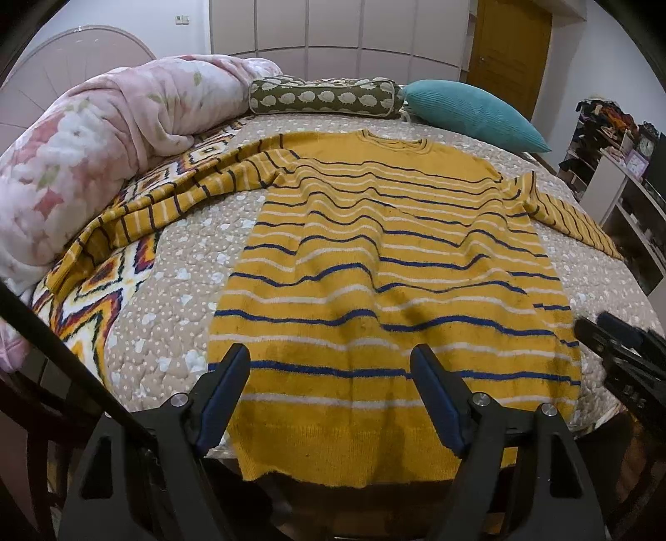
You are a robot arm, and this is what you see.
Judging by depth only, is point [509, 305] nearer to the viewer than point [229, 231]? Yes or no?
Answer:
Yes.
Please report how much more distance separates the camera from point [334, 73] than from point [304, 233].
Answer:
Approximately 134.8 centimeters.
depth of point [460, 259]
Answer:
Approximately 22.9 centimeters.
